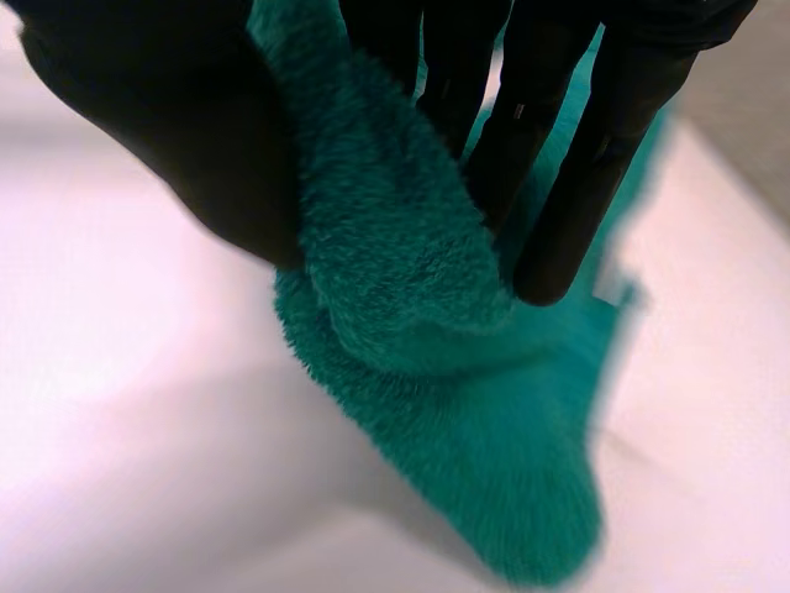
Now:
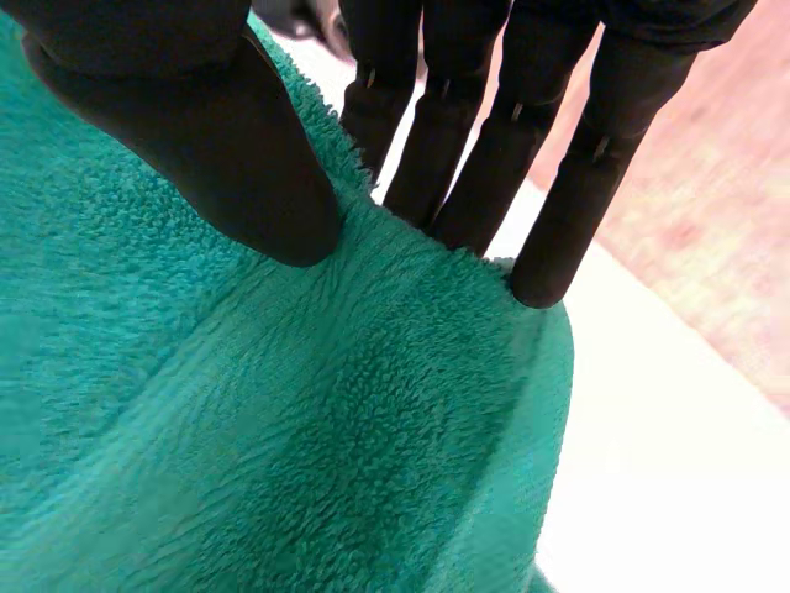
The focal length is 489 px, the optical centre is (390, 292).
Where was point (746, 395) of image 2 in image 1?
out of view
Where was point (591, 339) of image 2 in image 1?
out of view
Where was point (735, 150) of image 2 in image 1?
out of view
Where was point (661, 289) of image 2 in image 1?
out of view
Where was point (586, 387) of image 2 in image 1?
out of view
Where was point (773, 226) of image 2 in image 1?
out of view
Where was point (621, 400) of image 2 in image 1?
out of view
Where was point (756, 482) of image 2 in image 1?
out of view
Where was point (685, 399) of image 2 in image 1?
out of view
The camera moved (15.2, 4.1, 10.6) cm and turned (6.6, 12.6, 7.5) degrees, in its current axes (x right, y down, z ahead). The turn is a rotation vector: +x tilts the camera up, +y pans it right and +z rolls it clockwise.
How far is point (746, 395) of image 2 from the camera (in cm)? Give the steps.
Match in image 1: out of view, so can't triangulate
Estimated depth: about 46.7 cm
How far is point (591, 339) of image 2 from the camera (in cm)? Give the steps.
Match in image 1: out of view, so can't triangulate
Estimated depth: about 39.0 cm
